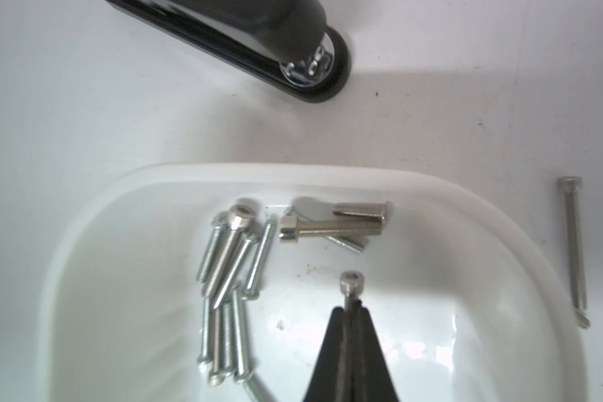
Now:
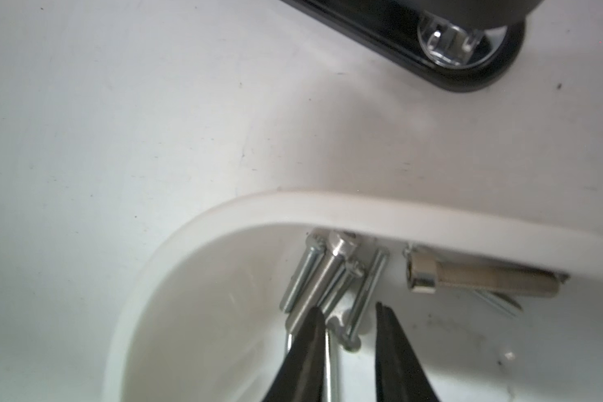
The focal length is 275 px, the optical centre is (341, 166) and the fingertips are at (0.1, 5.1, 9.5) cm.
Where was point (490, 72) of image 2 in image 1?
[331, 86]
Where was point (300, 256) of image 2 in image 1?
[209, 235]
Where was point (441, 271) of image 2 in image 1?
[299, 224]
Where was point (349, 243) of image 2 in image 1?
[244, 219]
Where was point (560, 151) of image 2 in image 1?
[381, 136]
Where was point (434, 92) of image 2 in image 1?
[300, 104]
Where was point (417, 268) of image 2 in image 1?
[284, 225]
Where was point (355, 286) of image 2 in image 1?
[252, 252]
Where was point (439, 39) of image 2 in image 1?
[293, 68]
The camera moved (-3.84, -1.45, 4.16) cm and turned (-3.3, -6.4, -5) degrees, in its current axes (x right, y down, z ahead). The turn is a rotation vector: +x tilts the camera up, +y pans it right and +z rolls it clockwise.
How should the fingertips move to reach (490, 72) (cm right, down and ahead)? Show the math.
In image 1: (331, 86)
Lens distortion: small
Corrected for the turn = (331, 86) rotated by (3.3, 6.4, 5) degrees = (370, 69)
Parallax in x = 370 - 490 = -120 px
Pixels from centre = 370 - 341 = 29 px
Depth = (focal length * move right - pixels from centre * move ahead) / parallax = (275 * (-3.84) - 29 * 4.16) / (-120) = (-1056 - 120.64) / (-120) = -1176.64 / (-120) = 9.8 cm
Right of the camera ≈ 5.3 cm
Down from the camera ≈ -3.1 cm
Offset = (right, down, depth) - fingertips = (5.3, -3.1, 9.8) - (0.1, 5.1, 9.5) = (5.2, -8.2, 0.3) cm
Would the fingertips close on that exact spot? no
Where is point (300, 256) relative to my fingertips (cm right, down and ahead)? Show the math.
In image 1: (209, 235)
Lens distortion: small
Corrected for the turn = (209, 235) rotated by (3.3, 6.4, 5) degrees = (242, 206)
Parallax in x = 242 - 300 = -58 px
Pixels from centre = 242 - 341 = -99 px
Depth = (focal length * move right - pixels from centre * move ahead) / parallax = (275 * (-3.84) - (-99) * 4.16) / (-58) = (-1056 - (-411.84)) / (-58) = -644.16 / (-58) = 11.1 cm
Right of the camera ≈ -1.7 cm
Down from the camera ≈ 3.4 cm
Offset = (right, down, depth) - fingertips = (-1.7, 3.4, 11.1) - (0.1, 5.1, 9.5) = (-1.8, -1.7, 1.6) cm
Would the fingertips close on that exact spot? no
